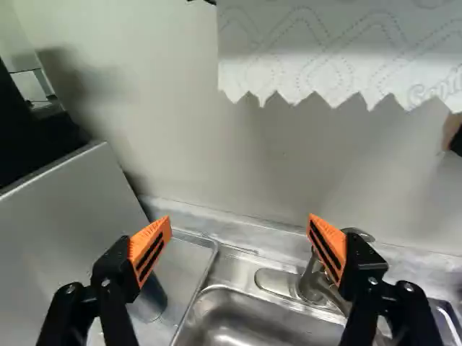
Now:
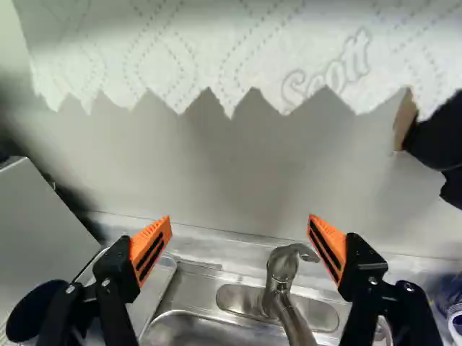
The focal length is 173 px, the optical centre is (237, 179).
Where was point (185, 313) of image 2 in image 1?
[226, 289]
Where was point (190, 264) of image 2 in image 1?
[229, 247]
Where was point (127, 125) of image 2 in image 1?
[195, 120]
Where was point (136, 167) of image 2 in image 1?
[194, 157]
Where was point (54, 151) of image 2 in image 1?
[122, 140]
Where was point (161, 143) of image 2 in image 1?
[221, 136]
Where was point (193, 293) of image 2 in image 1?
[233, 272]
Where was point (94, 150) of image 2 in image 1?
[160, 140]
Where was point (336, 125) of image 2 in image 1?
[389, 125]
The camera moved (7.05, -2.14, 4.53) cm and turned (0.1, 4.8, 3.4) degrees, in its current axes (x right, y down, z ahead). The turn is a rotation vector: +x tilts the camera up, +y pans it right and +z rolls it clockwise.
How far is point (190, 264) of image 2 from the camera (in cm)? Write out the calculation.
Same point in image 1: (229, 247)
Lens distortion: small
Without the rotation = (229, 247) rotated by (-0.1, -4.8, -3.4) degrees = (218, 249)
Parallax in x = 218 - 190 = 28 px
Pixels from centre = 218 - 237 = -19 px
Depth = (focal length * move right - pixels from centre * move ahead) / parallax = (173 * 7.05 - (-19) * 4.53) / 28 = (1219.65 - (-86.07)) / 28 = 1305.72 / 28 = 46.6 cm
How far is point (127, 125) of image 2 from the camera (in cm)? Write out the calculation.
Same point in image 1: (195, 120)
Lens distortion: small
Without the rotation = (195, 120) rotated by (-0.1, -4.8, -3.4) degrees = (176, 122)
Parallax in x = 176 - 127 = 49 px
Pixels from centre = 176 - 237 = -61 px
Depth = (focal length * move right - pixels from centre * move ahead) / parallax = (173 * 7.05 - (-61) * 4.53) / 49 = (1219.65 - (-276.33)) / 49 = 1495.98 / 49 = 30.5 cm
